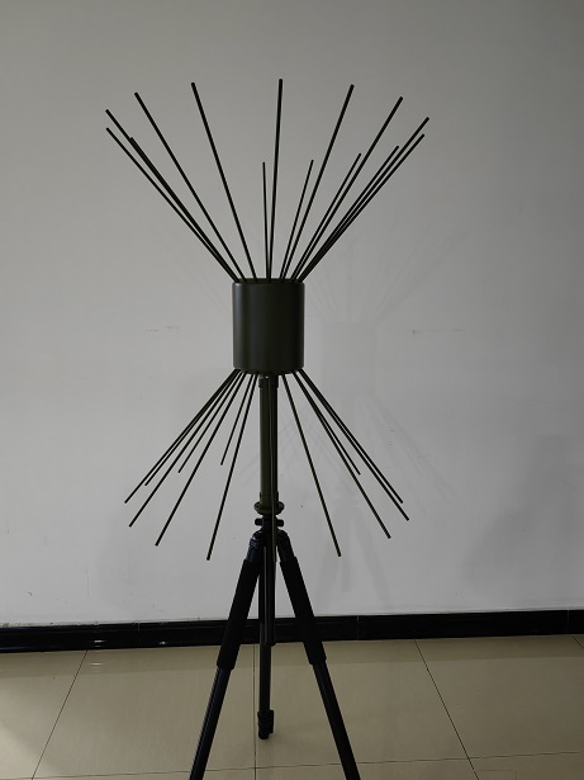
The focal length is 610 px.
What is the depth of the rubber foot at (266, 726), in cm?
177.2
